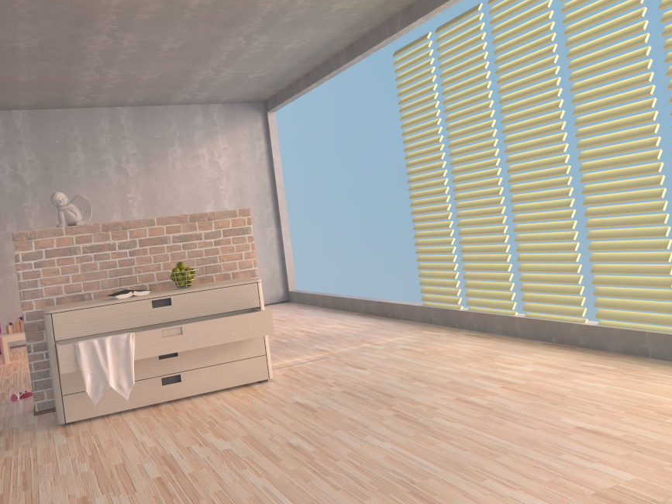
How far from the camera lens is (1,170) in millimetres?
7259

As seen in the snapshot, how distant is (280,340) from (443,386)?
7.76 ft

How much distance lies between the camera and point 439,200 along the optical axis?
5.20 meters

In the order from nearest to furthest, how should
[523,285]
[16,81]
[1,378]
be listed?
[523,285] → [1,378] → [16,81]

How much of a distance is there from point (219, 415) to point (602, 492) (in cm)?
201

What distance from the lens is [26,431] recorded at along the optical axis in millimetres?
3666

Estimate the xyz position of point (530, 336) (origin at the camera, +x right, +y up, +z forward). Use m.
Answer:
(1.25, -0.55, 4.39)

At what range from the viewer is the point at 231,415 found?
3448 millimetres

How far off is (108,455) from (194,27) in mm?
3316

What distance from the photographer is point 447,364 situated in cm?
397

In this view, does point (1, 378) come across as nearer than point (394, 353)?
No

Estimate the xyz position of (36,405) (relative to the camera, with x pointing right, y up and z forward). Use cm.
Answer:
(-172, -88, 402)

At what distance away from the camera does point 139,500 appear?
2.46 meters

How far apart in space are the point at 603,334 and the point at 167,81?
4812 mm

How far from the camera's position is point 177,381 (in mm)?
3920

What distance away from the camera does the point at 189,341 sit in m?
3.71

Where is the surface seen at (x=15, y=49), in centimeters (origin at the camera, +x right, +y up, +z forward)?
(-241, 152, 521)

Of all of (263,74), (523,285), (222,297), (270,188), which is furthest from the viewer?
(270,188)

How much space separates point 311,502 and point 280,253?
6328 millimetres

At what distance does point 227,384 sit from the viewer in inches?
158

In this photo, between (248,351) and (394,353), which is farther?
(394,353)

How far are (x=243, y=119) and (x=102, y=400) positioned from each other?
518 centimetres

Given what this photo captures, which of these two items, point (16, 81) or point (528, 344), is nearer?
point (528, 344)
